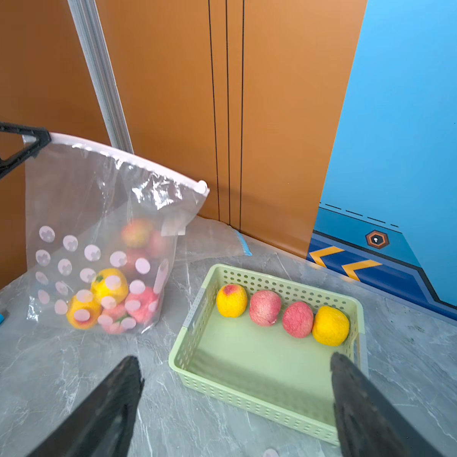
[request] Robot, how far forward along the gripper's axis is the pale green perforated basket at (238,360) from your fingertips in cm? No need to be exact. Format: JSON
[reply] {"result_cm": 26}
